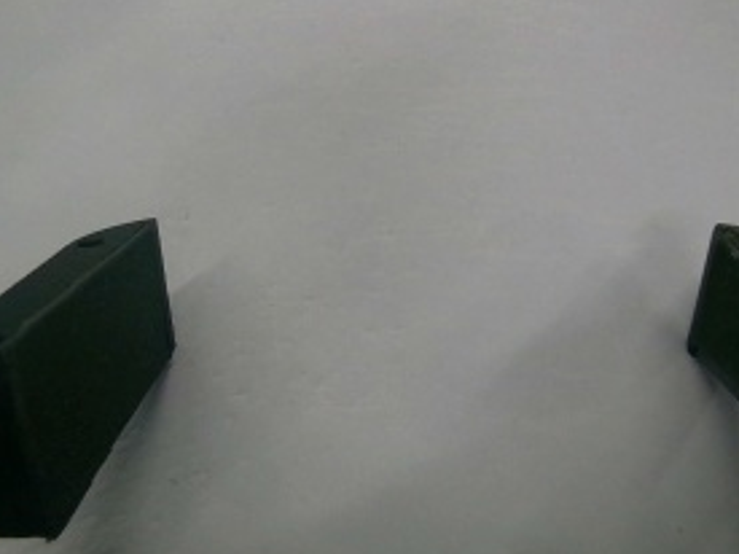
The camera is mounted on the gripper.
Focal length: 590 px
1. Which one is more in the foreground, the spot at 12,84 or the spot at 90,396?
spot at 90,396
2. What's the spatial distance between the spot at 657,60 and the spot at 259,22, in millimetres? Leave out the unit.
90
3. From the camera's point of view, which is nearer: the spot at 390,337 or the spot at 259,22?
spot at 390,337
